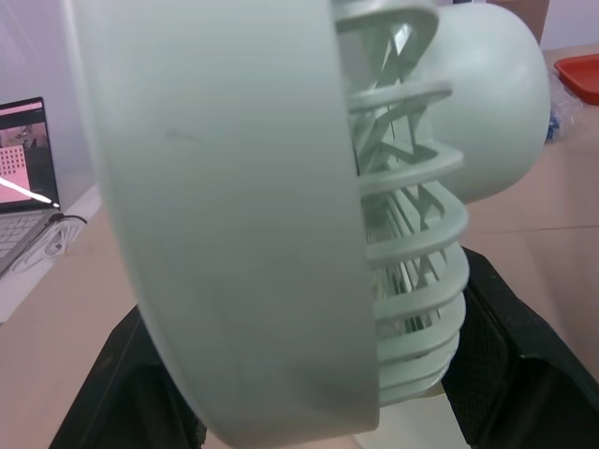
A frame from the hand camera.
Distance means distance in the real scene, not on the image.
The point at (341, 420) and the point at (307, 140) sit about 4.5 centimetres from each other.
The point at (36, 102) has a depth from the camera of 66.4 centimetres.
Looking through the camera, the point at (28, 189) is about 67.9 centimetres away.
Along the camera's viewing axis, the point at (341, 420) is 6.0 centimetres out.
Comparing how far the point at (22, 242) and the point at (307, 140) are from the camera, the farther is the point at (22, 242).
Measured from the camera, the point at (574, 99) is 43.7 centimetres away.
